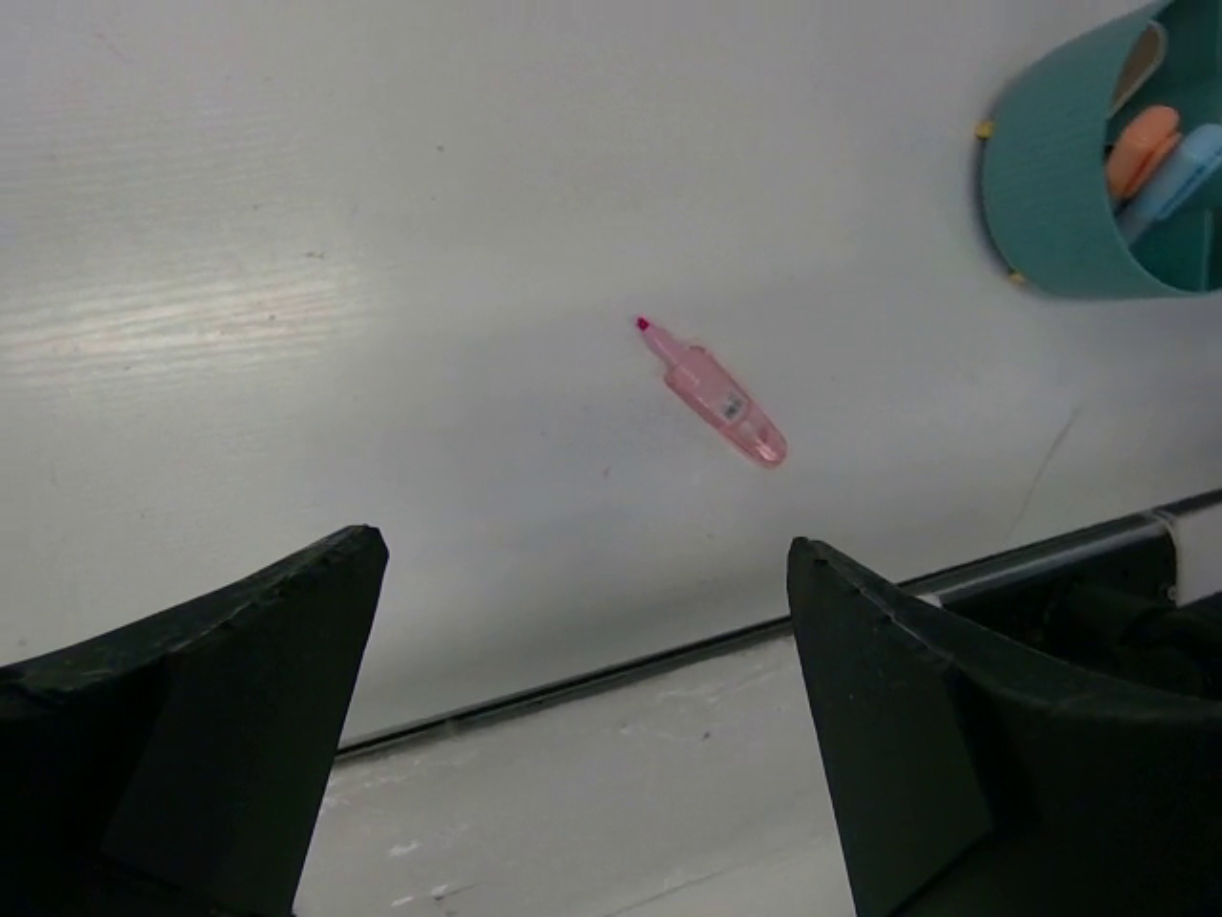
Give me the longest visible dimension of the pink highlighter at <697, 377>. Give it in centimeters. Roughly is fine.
It's about 12 centimeters long.
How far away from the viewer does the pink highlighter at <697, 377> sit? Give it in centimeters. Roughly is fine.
40 centimeters from the camera.
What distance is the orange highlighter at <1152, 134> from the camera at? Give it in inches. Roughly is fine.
13 inches from the camera.
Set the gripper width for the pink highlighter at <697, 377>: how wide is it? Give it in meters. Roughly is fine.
0.03 meters
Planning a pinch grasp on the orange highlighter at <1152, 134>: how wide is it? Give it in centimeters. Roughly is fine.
Close to 2 centimeters.
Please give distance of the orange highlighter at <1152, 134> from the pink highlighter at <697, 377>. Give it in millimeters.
Roughly 230 millimeters in a straight line.
